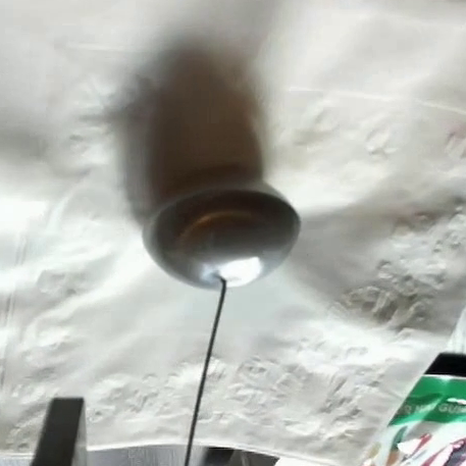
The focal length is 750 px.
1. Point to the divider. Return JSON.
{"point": null}
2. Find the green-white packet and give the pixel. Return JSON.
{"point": [438, 439]}
